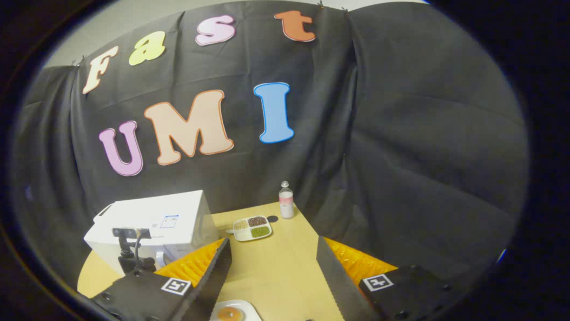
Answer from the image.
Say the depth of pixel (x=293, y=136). 0.79 m
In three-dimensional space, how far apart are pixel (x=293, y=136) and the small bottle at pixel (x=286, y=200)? 0.33 m
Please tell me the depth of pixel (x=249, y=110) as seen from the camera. 0.70 m
